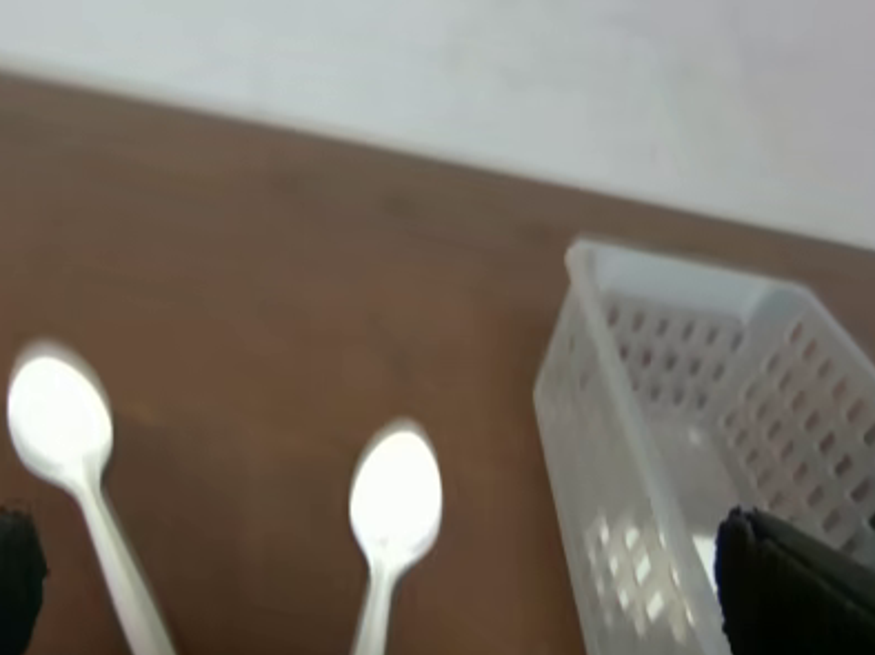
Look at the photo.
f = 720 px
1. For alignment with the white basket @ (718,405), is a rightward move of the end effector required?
Yes
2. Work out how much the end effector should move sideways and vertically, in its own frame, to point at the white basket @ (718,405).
7.2 inches to the right, 5.9 inches down
